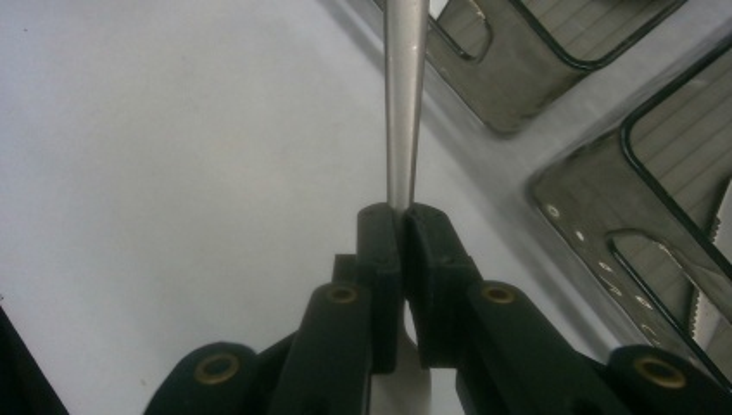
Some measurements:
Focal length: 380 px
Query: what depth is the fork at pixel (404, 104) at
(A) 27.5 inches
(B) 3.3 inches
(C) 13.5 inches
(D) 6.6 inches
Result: (B)
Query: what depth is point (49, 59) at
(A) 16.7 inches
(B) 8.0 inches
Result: (B)
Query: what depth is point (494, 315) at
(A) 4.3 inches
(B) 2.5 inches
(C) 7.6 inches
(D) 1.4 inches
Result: (B)
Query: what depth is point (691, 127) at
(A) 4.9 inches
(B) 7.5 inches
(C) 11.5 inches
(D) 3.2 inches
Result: (B)
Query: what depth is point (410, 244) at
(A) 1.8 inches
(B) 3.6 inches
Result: (B)
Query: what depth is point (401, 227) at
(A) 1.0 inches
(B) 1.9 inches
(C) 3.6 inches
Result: (C)
